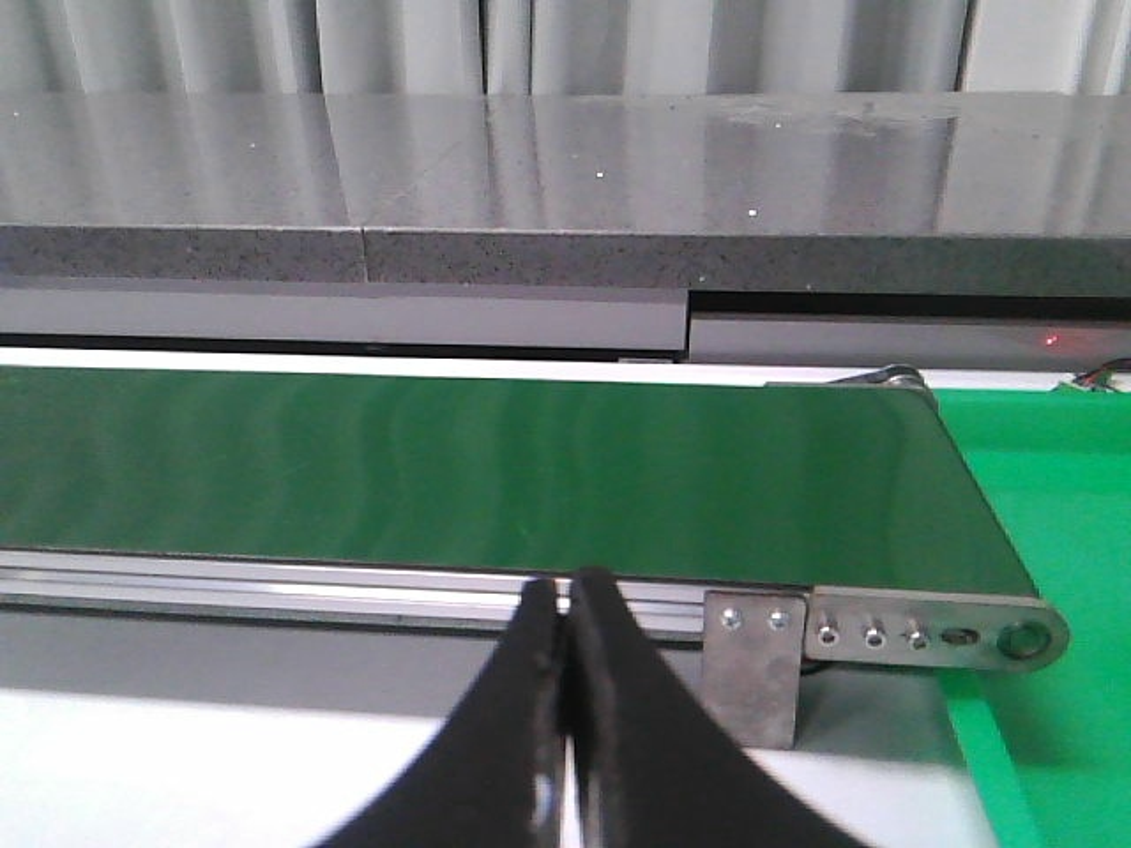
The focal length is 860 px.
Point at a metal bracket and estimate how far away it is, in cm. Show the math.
Location: (751, 631)
Opposite edges: (703, 668), (800, 672)
Size in the image = sqrt((800 - 703)^2 + (672 - 668)^2) = 97 px
True size: about 3.2 cm
Distance from the camera = focal length * true size / size in the image = 860 * 3.2 / 97 = 28.4 cm
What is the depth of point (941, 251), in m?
0.535
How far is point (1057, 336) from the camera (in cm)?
55.9
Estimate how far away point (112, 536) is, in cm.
32.2
